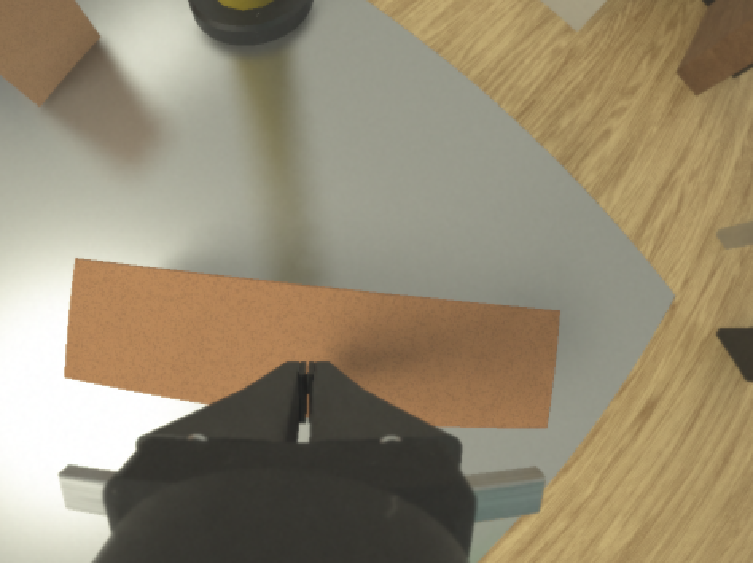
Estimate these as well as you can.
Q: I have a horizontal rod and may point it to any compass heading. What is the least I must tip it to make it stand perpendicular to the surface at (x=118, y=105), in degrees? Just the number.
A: 90
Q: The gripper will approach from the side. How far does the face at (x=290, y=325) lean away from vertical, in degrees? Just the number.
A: 90
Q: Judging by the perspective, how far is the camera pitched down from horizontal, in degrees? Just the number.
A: 81
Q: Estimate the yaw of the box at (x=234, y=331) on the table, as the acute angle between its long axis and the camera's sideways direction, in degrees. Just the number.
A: 6
